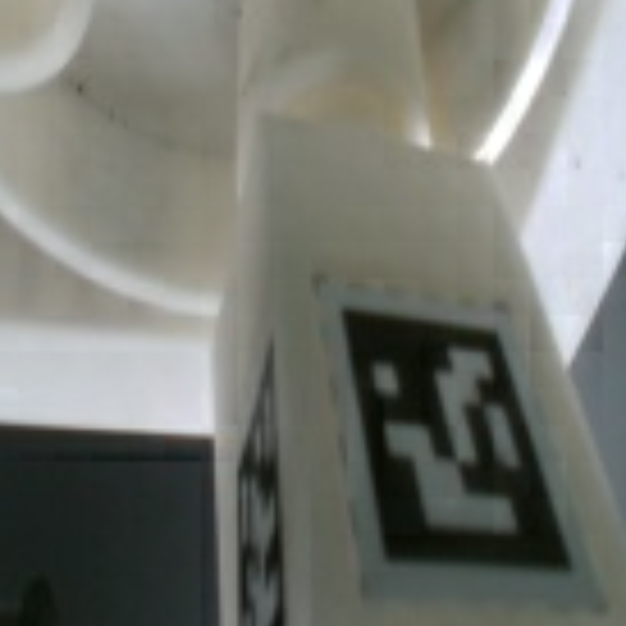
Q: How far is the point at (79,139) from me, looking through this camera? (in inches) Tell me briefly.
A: Measured from the camera, the point at (79,139) is 5.2 in away.
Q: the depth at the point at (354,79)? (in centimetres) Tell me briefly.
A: The point at (354,79) lies at roughly 10.5 cm from the camera.
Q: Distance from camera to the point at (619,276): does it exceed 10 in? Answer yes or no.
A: No.
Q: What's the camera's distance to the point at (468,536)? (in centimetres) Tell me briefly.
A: From where the picture was taken, the point at (468,536) is about 7.0 cm away.
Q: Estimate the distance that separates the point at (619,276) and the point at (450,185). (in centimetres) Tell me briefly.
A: From the point at (619,276) to the point at (450,185) it is 10.5 cm.
